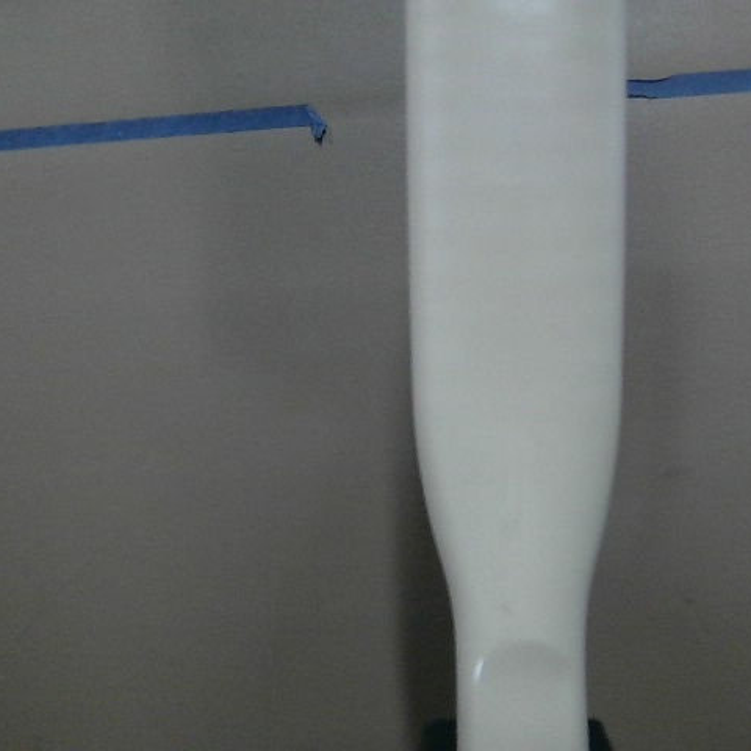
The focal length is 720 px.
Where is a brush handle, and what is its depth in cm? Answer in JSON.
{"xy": [517, 94], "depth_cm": 12.3}
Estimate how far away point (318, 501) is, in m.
0.34
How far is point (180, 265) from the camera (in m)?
0.34
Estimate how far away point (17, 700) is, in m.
0.35
